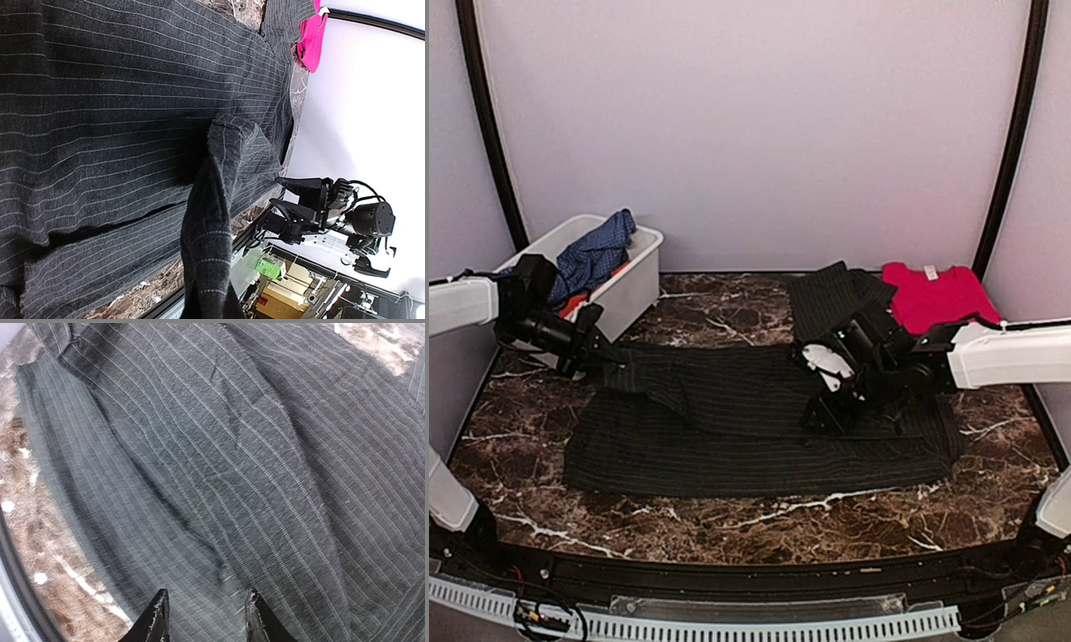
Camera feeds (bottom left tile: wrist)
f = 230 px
Q: Give me the in-plane correction for aiming the gripper at the fabric at (219, 455).
A: right by 0.009 m / up by 0.033 m
